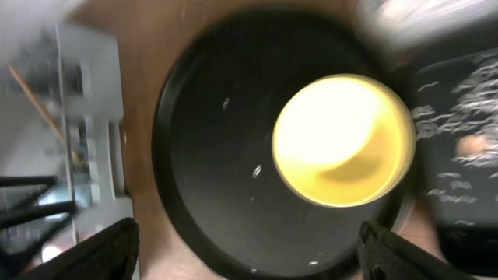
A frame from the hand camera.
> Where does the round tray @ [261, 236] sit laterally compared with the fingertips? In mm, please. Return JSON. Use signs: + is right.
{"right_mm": 19}
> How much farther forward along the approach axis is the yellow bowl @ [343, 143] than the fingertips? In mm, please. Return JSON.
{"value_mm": 173}
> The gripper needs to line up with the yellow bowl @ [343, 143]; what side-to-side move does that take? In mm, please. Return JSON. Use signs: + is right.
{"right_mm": 103}
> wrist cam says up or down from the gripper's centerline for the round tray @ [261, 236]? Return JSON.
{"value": "down"}
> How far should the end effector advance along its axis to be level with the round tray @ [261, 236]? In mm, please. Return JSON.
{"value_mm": 178}
